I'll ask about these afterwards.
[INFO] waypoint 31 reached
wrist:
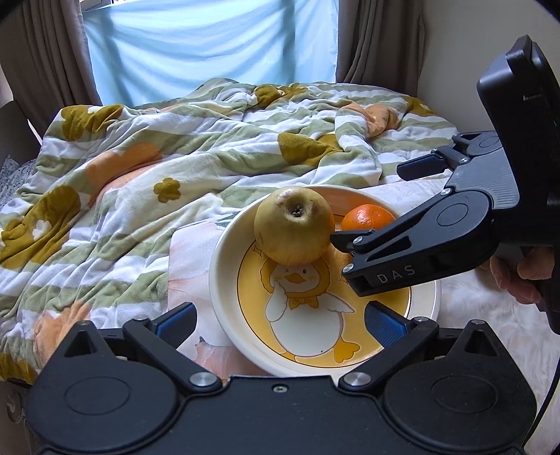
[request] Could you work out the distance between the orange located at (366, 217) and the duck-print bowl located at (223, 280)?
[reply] 5.2 inches
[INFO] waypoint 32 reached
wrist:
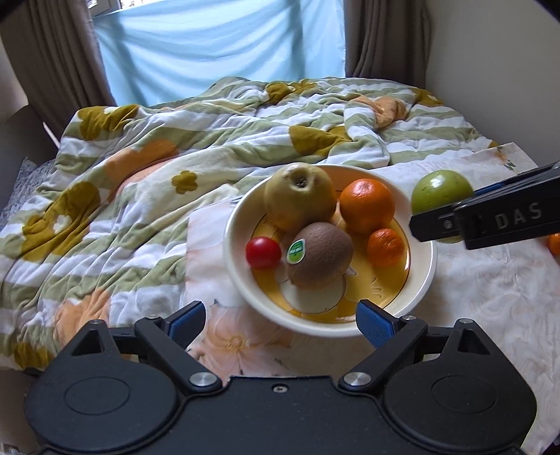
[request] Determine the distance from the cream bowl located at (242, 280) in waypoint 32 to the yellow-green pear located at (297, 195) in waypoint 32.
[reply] 3.4 inches
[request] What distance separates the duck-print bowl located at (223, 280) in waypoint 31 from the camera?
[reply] 8.3 inches
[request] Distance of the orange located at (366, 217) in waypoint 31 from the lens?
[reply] 8.5 inches
